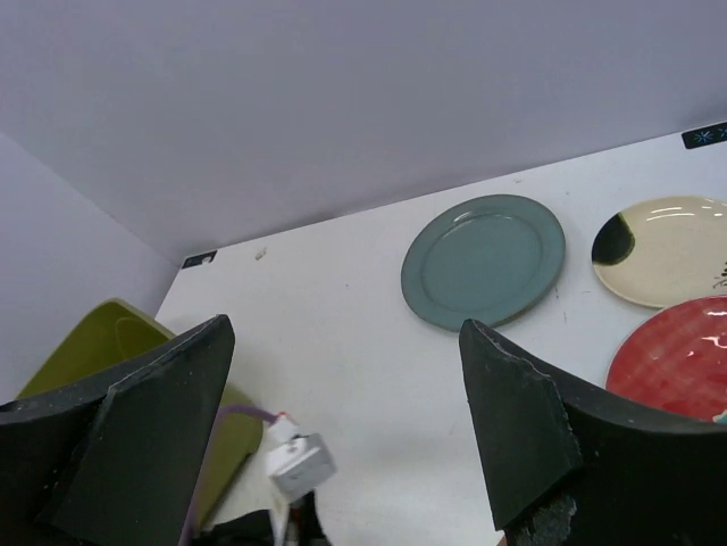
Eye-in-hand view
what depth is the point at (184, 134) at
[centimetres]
I'd estimate 75.1 cm.
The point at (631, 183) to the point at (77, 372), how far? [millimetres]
I'd say 879 mm.
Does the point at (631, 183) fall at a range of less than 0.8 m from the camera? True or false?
true
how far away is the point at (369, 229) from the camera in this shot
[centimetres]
Approximately 77.3 cm.
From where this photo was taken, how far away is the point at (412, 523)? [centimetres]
Estimated at 45.2 cm.
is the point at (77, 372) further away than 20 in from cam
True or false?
true
